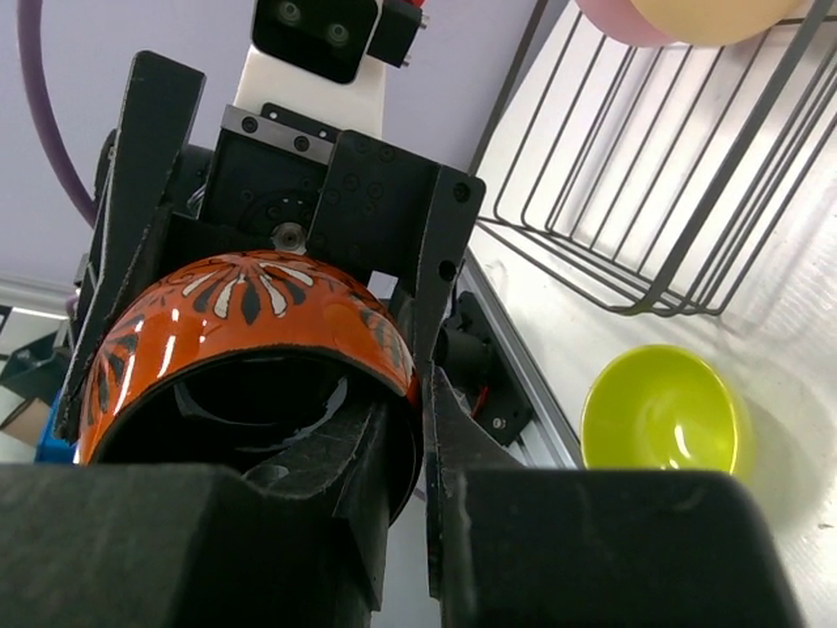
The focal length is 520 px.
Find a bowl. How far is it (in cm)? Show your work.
Location: (661, 411)
Edges: (586, 403), (746, 415)
Apparent size = sqrt((746 - 586)^2 + (415 - 403)^2) = 160 px
Physical size: about 10.5 cm
Depth = focal length * physical size / apparent size = 520 * 10.5 / 160 = 34.1 cm
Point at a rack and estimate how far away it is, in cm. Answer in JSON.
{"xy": [684, 149], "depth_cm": 41.3}
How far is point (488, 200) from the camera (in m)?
0.656
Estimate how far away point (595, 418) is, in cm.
36.4
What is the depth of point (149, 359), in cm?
10.5
